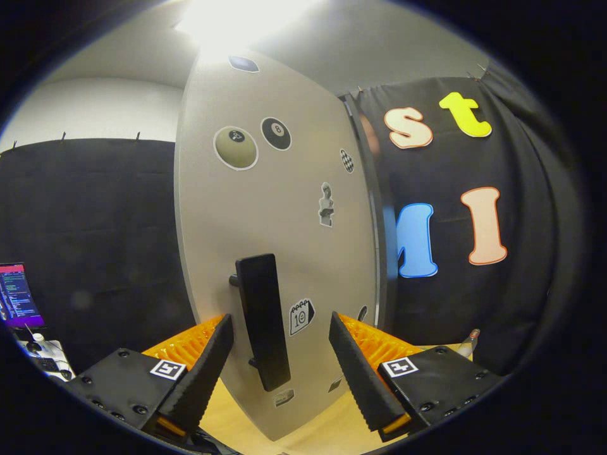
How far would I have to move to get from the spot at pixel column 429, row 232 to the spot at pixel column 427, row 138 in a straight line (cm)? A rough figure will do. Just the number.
39
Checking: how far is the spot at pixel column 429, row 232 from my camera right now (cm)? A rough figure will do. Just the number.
62
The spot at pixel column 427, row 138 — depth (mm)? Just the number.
591
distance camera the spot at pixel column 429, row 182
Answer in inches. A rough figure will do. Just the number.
24
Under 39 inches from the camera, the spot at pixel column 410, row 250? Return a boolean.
True
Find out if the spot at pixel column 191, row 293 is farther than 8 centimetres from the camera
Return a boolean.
True
